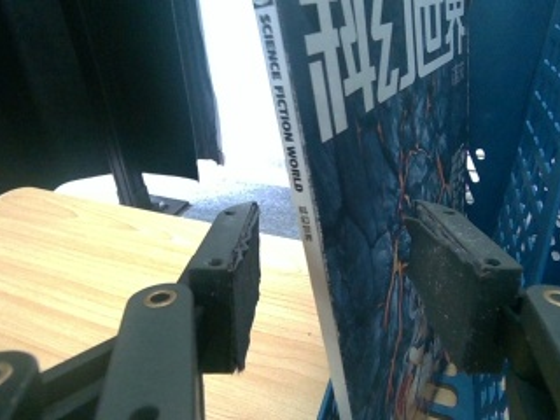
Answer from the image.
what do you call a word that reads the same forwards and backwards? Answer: it's called a palindrome, like "level".
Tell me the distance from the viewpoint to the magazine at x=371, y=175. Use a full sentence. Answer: Measured from the camera, the magazine at x=371, y=175 is 12.0 cm away.
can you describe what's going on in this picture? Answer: a black two-fingered gripper is open around a dark blue magazine standing upright at the edge of a light wooden table. there's a blue plastic basket with holes on the right. in the background there's a bright gap next to something dark, with a greyish floor below.
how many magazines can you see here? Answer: there's just one magazine.
